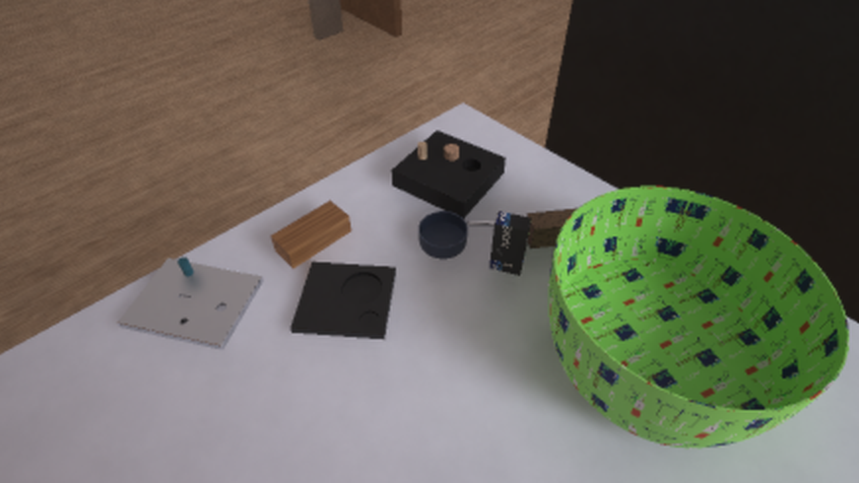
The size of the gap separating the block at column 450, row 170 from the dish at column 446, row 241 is 0.014 metres.
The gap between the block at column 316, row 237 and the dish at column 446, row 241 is 0.080 metres.
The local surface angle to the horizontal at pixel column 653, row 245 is 76 deg.
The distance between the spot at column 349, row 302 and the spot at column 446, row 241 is 0.132 metres.
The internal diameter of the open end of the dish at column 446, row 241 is 0.053 metres.
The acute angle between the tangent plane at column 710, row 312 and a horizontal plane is 0 deg.
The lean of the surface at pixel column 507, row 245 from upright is 0 deg.
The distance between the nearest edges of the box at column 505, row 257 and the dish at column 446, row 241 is 0.032 metres.
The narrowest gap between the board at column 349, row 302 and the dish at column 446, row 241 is 0.041 metres.
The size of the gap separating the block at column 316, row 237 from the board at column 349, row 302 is 0.012 metres.
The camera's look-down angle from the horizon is 48 deg.
